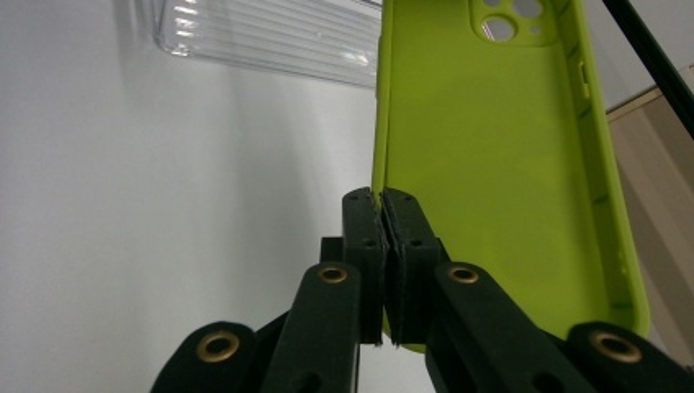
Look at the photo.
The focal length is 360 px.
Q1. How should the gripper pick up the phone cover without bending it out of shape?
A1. Pinch it gently by one of its raised side walls and avoid squeezing hard.

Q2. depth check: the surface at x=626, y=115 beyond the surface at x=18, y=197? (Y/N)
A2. Y

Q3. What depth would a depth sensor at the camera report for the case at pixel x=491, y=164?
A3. roughly 4.9 inches

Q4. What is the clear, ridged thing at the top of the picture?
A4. It looks like a transparent plastic container or tray with a ribbed surface.

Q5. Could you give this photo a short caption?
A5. Black gripper at a lime-green phone case

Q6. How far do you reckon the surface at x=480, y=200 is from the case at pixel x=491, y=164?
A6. roughly 0.6 inches

